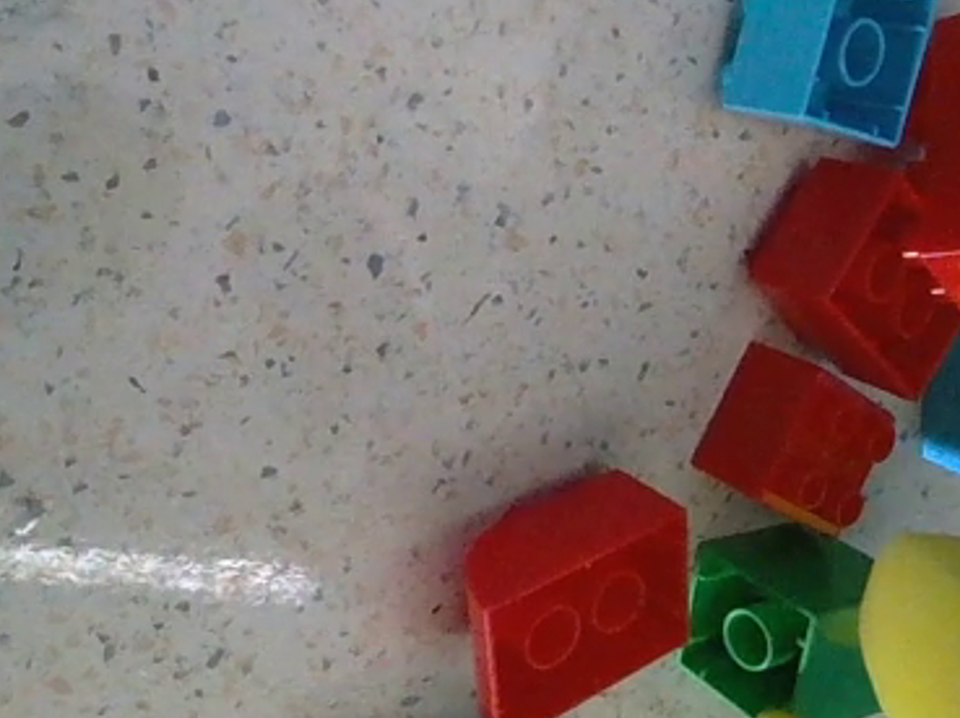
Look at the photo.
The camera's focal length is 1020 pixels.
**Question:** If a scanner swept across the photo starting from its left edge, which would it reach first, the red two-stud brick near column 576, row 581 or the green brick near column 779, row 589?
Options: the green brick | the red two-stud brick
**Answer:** the red two-stud brick

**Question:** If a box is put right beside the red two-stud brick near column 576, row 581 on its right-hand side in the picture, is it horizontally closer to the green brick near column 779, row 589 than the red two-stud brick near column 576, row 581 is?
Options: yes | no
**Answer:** yes

